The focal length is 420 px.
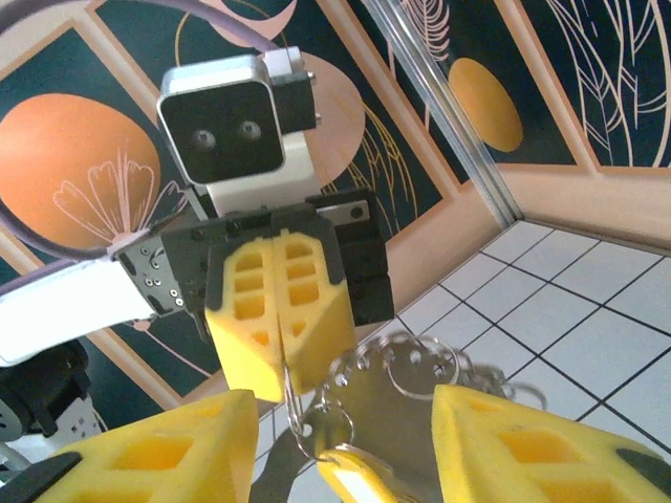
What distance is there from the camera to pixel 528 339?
1.758ft

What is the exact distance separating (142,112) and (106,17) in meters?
0.149

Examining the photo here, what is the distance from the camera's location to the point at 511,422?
0.072 m

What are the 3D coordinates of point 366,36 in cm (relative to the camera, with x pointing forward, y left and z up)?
(73.2, -5.6, 39.1)

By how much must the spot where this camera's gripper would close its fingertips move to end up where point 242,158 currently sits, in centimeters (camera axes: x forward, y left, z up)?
(7.9, 4.0, 7.5)

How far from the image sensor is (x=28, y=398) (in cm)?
37.5

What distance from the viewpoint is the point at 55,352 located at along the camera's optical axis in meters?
0.412

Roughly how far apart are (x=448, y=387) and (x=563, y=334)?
497mm

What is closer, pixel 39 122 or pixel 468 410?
pixel 468 410

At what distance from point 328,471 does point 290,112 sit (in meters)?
0.131

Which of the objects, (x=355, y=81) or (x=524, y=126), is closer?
(x=524, y=126)

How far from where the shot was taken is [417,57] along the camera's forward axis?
73.3cm

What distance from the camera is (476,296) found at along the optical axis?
26.97 inches

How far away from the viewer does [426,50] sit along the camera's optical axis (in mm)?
725

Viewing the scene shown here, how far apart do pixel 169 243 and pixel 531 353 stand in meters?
0.477

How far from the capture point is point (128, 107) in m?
0.690

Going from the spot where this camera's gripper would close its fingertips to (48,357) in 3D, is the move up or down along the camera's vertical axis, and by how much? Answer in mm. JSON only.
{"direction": "down", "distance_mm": 66}

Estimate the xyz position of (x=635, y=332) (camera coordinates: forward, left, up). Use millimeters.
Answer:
(446, -327, -84)

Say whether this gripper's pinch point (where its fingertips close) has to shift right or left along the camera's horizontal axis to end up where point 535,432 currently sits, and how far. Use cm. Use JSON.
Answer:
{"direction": "right", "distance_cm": 3.2}

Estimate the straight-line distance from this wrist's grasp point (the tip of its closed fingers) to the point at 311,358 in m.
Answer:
0.040

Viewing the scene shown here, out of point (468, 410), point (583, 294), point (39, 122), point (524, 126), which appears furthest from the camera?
point (39, 122)

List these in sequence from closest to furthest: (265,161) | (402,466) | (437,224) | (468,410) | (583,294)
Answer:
(468,410) < (402,466) < (265,161) < (583,294) < (437,224)

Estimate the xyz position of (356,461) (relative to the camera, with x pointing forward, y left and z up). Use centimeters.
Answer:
(11.9, -0.6, -6.0)

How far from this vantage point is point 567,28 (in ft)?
1.460

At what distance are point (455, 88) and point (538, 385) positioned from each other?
1.697 feet

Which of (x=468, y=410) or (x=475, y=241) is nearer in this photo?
(x=468, y=410)

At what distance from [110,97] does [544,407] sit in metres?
0.772
